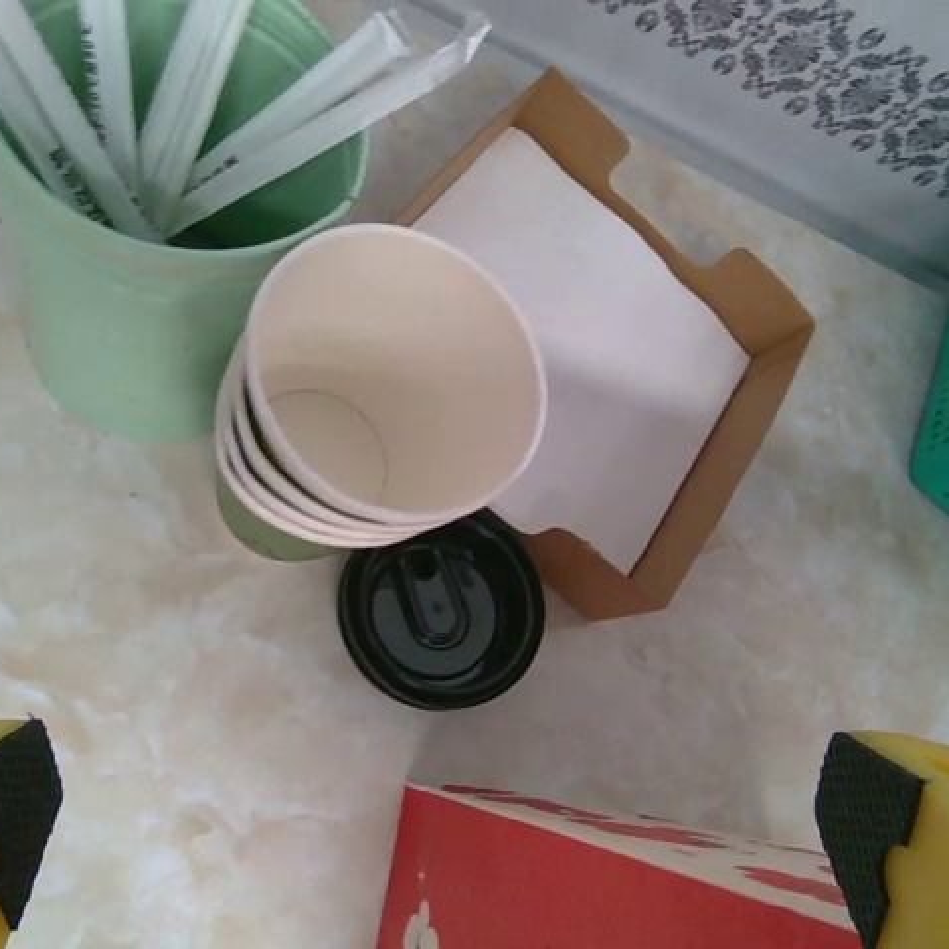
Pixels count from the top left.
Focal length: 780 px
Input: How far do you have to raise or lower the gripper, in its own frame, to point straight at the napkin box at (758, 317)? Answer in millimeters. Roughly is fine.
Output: down: 40
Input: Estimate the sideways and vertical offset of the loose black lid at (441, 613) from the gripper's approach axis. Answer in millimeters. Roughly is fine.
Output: right: 2, down: 133
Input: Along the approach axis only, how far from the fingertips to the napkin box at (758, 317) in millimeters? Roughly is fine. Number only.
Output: 379
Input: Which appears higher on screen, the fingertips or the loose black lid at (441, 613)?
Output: the loose black lid at (441, 613)
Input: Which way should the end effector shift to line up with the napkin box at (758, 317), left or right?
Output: right
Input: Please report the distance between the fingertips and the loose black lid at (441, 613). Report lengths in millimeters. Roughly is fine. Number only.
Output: 254
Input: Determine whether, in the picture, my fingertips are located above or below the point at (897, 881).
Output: above
